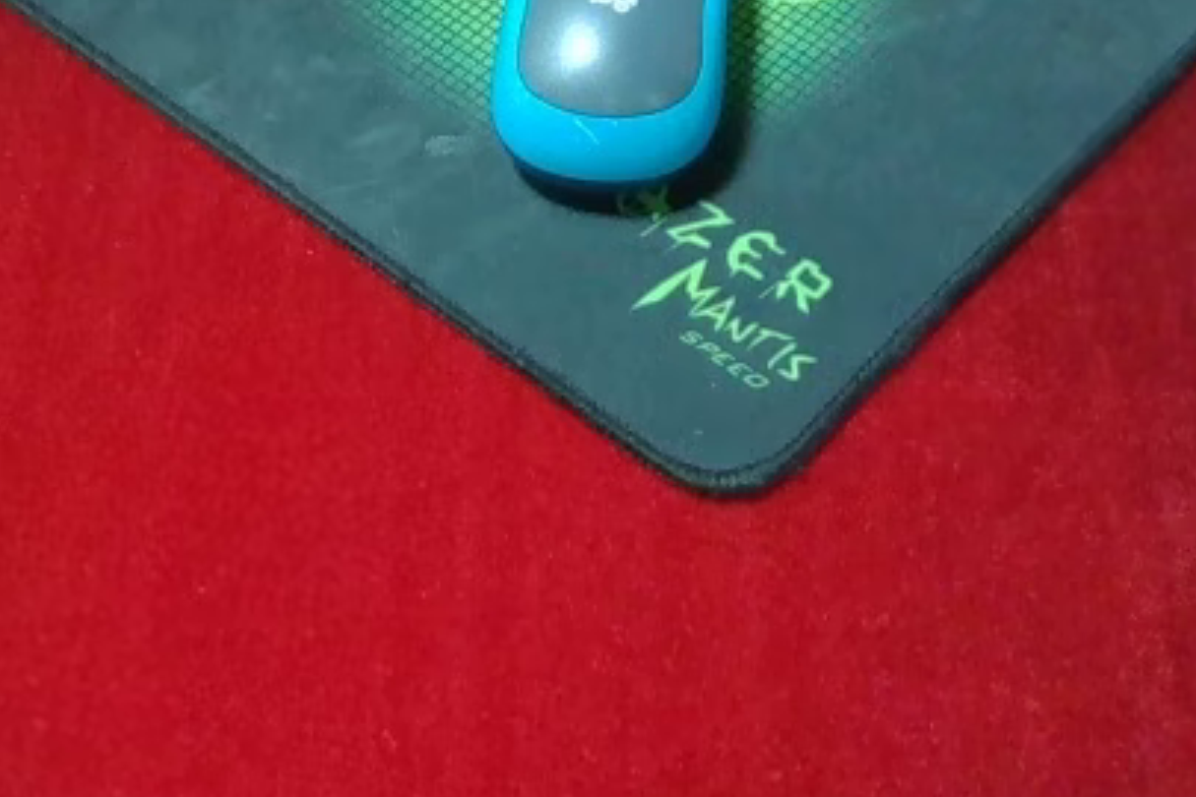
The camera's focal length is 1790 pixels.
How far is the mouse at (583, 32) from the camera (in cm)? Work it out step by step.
True size ≈ 5.2 cm
Edges: (504, 23), (724, 49)
Size in the image = √((724 - 504)² + (49 - 23)²) = 222 px
Distance = focal length × true size / size in the image = 1790 × 5.2 / 222 = 41.9 cm
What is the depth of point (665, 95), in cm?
41.8
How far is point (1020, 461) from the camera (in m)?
0.399
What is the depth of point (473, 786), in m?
0.365
